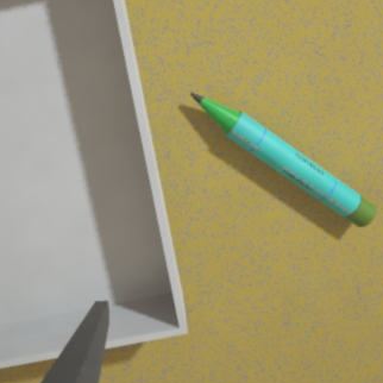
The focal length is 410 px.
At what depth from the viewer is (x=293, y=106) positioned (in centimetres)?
27.8

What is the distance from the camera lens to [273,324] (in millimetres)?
314

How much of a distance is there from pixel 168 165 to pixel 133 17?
3.90 inches

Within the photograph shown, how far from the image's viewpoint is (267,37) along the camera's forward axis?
0.266 metres

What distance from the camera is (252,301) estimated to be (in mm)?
308

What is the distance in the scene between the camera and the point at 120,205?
28.0 centimetres

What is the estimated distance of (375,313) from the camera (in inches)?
12.54

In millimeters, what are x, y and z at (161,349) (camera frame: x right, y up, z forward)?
(-23, -114, 311)

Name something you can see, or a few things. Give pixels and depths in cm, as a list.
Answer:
- marker (291,163): 26.8 cm

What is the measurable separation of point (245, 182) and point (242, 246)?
0.151 feet

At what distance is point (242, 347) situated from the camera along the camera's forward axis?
0.316 meters

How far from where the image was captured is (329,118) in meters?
0.282

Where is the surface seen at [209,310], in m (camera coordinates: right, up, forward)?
(0.013, -0.084, 0.307)
